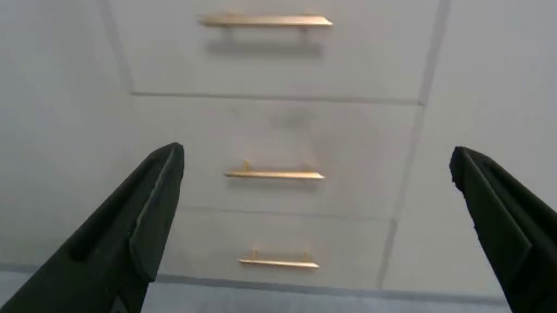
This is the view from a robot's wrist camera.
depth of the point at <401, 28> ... 40.7cm
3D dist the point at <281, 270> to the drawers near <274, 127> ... 36.8cm
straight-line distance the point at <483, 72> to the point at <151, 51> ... 41.7cm
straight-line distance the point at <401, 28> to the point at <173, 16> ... 26.7cm
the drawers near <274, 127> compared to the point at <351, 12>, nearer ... the point at <351, 12>
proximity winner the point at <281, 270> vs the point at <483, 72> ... the point at <483, 72>
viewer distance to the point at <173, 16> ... 42.8cm
